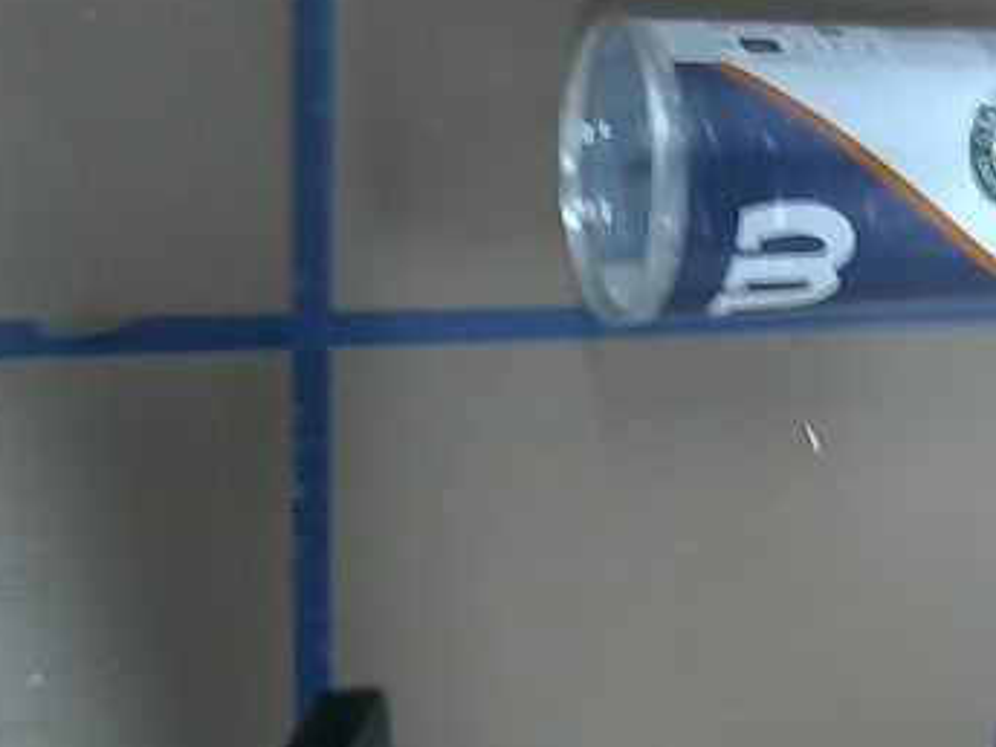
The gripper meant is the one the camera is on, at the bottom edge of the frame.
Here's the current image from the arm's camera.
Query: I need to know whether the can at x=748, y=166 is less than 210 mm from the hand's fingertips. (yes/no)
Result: yes
